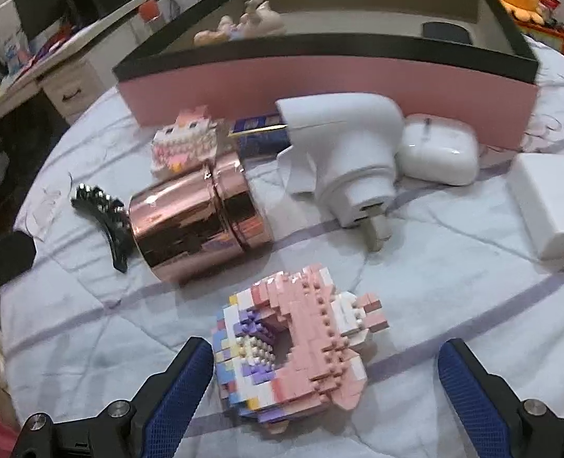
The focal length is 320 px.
> Is the quilted cover at <435, 448> in front of the figurine at <246, 24>, as seen from the camera?
A: No
B: Yes
B
> How far from the camera would you say the pink box at <330, 71> is?
A: 7.3 centimeters
B: 35.0 centimeters
C: 15.9 centimeters
C
> Would you say the point at <287, 20> or the rose-gold canister at <194, 229> is farther from the camera?
A: the point at <287, 20>
B: the rose-gold canister at <194, 229>
A
> I want to know how far the point at <352, 129> is from the camera.
A: 12.4 centimeters
B: 22.7 centimeters
C: 6.7 centimeters
D: 3.7 centimeters
A
